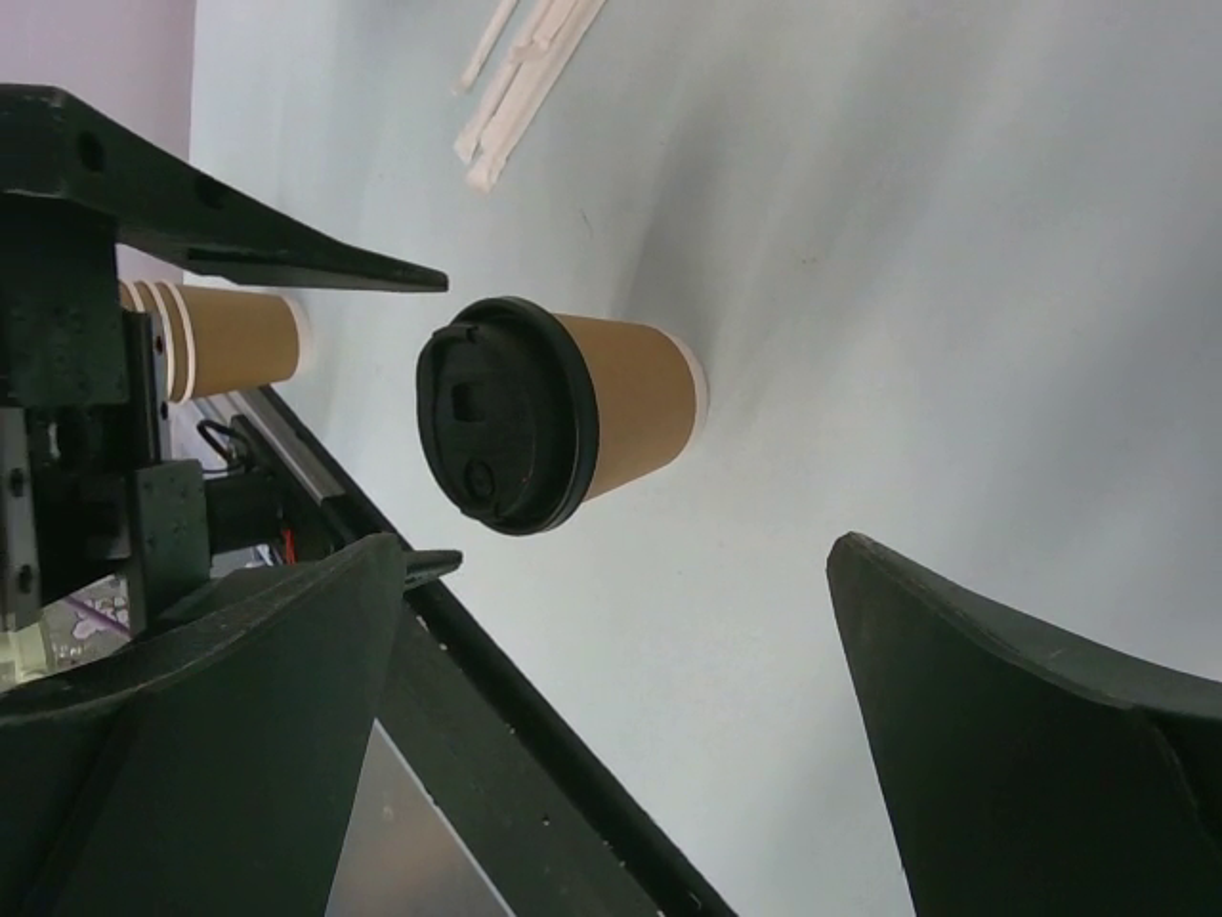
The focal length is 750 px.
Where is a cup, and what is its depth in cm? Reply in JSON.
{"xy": [545, 411], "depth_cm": 25.0}
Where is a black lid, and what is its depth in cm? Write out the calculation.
Pixel: (506, 409)
Edges: (502, 298), (513, 533)
Span in the image = sqrt((513 - 502)^2 + (533 - 298)^2) = 235 px
Real span: about 8.5 cm
Depth = focal length * real span / span in the image = 750 * 8.5 / 235 = 27.1 cm
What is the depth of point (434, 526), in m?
0.49
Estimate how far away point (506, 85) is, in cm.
37.9
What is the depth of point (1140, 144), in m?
0.21
